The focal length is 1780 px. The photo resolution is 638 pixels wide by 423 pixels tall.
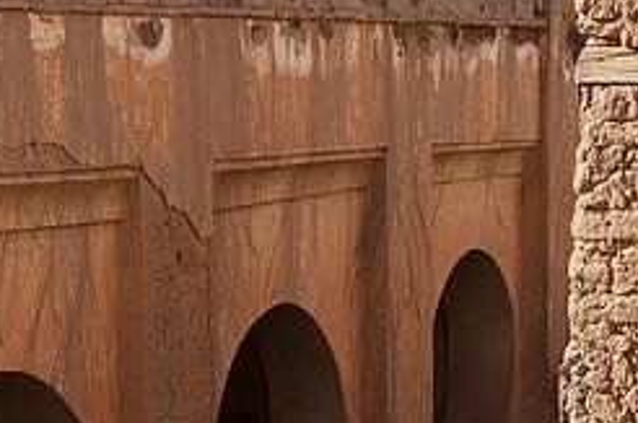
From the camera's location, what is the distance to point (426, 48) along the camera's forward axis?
9.75 m

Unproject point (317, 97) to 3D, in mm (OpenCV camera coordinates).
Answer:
(-6, -552, 8672)

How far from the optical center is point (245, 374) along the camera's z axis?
436 inches

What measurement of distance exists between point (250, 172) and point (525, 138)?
9.89 ft

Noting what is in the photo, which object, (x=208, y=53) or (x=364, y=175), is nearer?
(x=208, y=53)

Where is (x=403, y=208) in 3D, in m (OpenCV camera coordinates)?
(0.45, -0.01, 9.60)

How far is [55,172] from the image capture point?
689 cm

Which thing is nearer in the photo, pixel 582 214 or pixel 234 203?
pixel 582 214

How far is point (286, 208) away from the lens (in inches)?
345

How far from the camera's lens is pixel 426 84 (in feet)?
32.1

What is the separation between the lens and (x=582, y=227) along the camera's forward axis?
14.3 ft

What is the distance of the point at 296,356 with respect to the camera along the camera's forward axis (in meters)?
9.36

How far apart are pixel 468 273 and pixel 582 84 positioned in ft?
22.5

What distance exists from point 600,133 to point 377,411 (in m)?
5.38

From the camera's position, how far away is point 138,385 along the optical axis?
7.52m

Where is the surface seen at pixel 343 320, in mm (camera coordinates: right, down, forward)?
(129, 572, 9353)

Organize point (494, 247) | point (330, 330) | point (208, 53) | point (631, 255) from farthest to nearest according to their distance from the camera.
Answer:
1. point (494, 247)
2. point (330, 330)
3. point (208, 53)
4. point (631, 255)

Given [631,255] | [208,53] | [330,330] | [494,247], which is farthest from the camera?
[494,247]

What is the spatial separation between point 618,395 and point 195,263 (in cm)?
368

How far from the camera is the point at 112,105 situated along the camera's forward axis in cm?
717

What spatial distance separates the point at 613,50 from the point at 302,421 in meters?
5.33

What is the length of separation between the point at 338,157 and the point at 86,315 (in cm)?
211

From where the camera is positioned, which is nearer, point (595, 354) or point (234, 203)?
point (595, 354)
